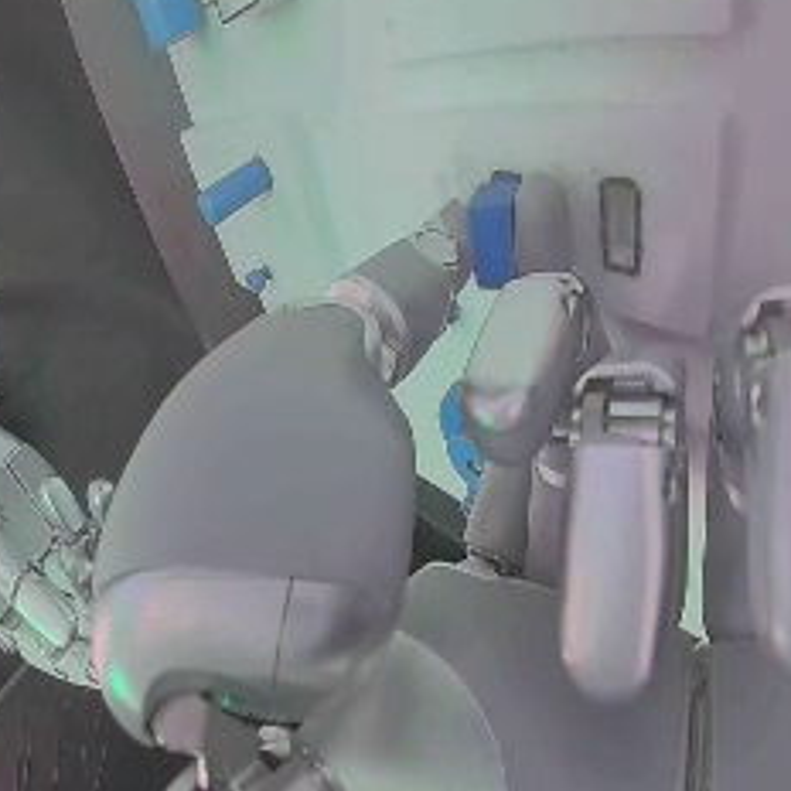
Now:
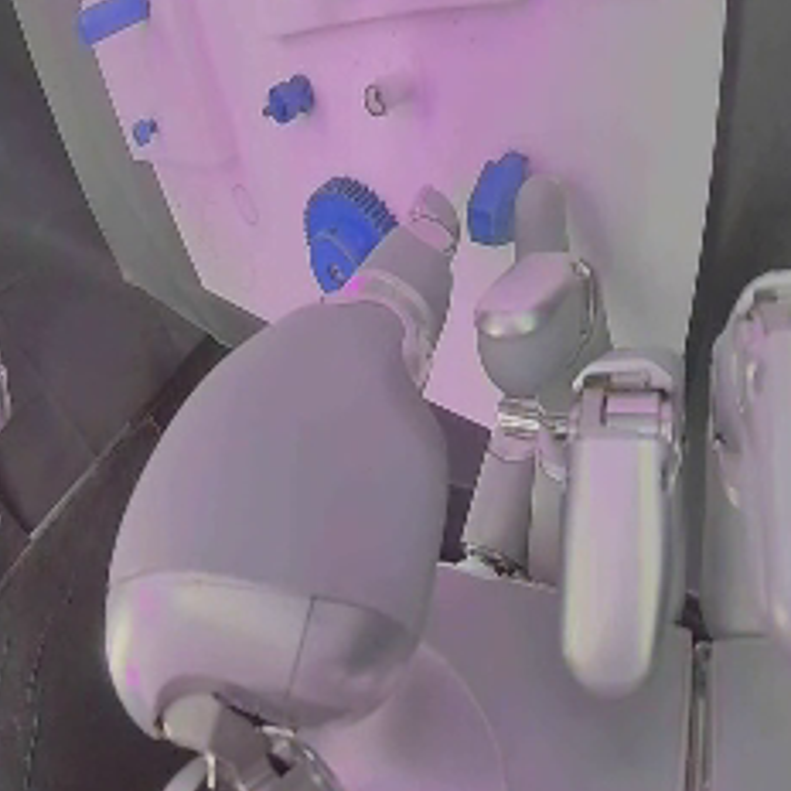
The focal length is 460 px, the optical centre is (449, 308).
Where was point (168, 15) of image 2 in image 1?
[291, 186]
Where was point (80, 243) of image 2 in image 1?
[152, 295]
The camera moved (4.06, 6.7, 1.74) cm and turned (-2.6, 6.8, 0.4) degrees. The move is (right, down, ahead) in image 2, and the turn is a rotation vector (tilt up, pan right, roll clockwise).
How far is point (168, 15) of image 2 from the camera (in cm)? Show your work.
In image 1: (291, 186)
Lens distortion: too large to triangulate
Depth by eye ≈ 19.4 cm
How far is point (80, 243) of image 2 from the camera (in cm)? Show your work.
In image 1: (152, 295)
Lens distortion: too large to triangulate
Depth by eye ≈ 99.1 cm
